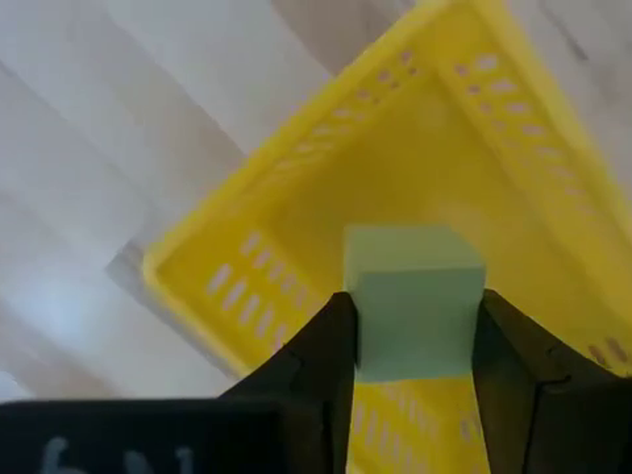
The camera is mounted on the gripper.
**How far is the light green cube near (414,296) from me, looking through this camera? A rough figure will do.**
10 cm

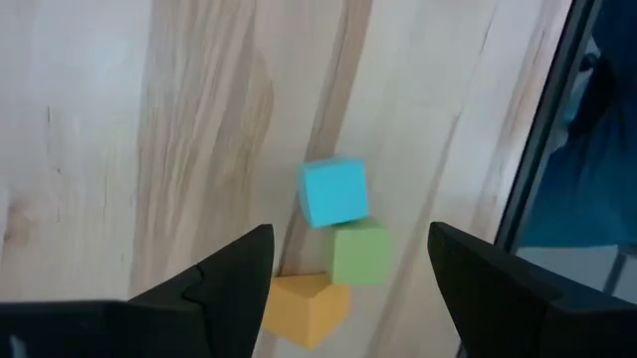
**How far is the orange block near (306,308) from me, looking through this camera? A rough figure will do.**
17 cm

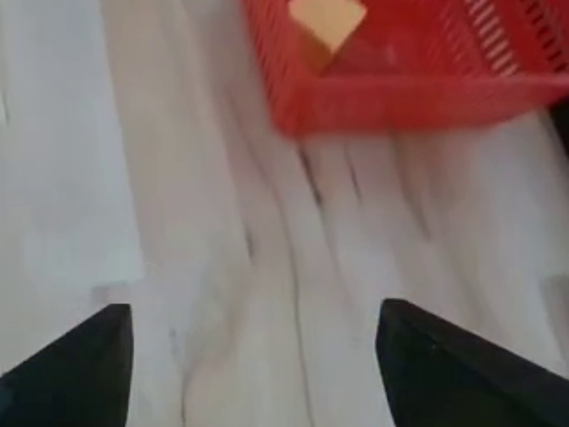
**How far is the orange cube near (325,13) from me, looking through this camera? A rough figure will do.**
26 cm

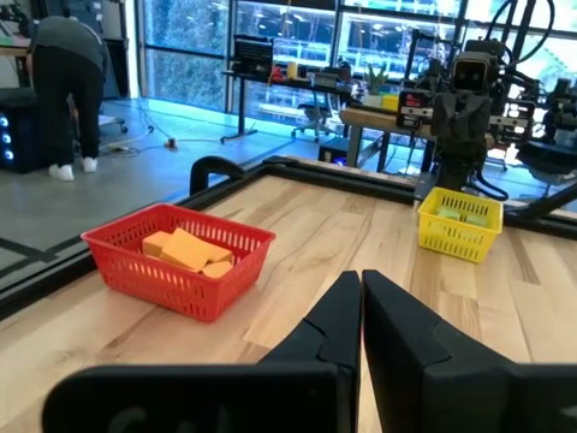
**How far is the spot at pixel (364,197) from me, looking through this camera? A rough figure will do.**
74 cm

